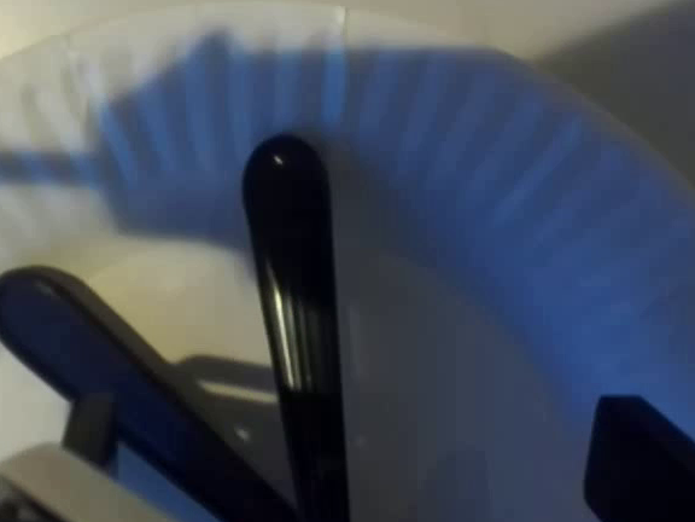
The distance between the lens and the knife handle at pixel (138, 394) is 169 mm.
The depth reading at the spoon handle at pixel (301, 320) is 171 mm.
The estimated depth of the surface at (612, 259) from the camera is 187 mm.
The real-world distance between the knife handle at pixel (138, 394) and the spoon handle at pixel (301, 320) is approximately 35 mm.
